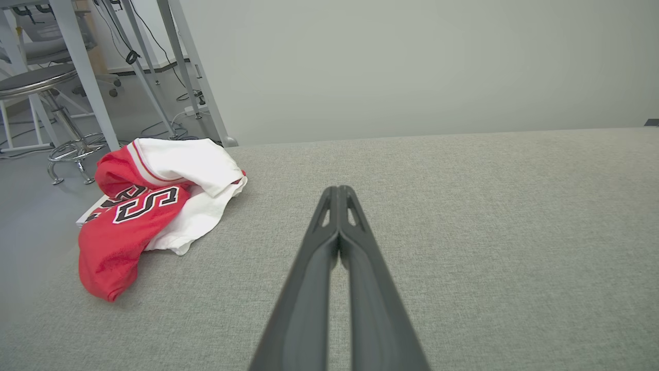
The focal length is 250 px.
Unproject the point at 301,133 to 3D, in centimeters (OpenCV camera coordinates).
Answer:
(-7.9, -12.6, 72.7)

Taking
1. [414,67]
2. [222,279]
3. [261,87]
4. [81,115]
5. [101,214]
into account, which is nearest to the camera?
[222,279]

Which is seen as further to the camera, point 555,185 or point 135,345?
point 555,185

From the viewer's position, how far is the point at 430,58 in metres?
0.56

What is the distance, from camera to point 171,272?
10.32 inches

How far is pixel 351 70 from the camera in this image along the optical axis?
60.0 cm

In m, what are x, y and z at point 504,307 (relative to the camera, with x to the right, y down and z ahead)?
(0.147, 0.110, 0.204)

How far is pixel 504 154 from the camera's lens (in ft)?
1.23

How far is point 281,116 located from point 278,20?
0.23m

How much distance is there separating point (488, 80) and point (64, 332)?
810 mm

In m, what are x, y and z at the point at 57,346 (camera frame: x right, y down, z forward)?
(-0.252, 0.158, 0.212)

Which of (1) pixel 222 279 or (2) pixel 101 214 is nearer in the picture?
(1) pixel 222 279

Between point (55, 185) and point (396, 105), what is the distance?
1554 mm

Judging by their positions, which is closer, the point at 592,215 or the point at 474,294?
the point at 474,294

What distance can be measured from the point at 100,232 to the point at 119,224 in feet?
0.06

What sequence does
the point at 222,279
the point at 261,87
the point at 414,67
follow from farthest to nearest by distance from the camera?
the point at 261,87 > the point at 414,67 > the point at 222,279

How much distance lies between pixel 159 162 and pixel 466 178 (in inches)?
15.44

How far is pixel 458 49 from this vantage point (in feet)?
1.79

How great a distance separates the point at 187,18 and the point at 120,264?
0.57m

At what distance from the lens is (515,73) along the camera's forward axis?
559 mm

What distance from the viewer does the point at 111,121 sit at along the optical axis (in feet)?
5.53

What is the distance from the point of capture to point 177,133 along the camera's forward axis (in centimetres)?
141.7

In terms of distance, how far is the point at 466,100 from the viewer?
61.1cm
